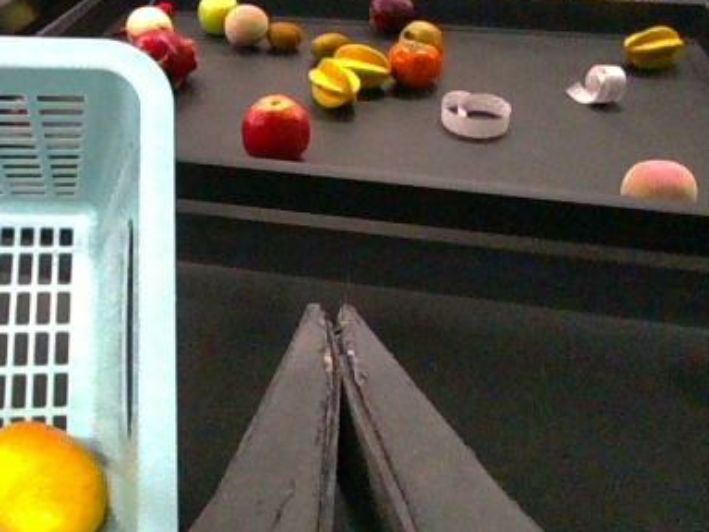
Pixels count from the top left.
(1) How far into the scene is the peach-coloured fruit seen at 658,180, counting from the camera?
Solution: Roughly 88.4 centimeters.
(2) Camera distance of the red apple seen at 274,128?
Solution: Roughly 103.1 centimeters.
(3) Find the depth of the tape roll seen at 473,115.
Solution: Roughly 113.9 centimeters.
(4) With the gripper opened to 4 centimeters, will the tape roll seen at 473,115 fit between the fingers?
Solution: No.
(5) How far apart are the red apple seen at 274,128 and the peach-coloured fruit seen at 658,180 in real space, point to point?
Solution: Roughly 48.8 centimeters.
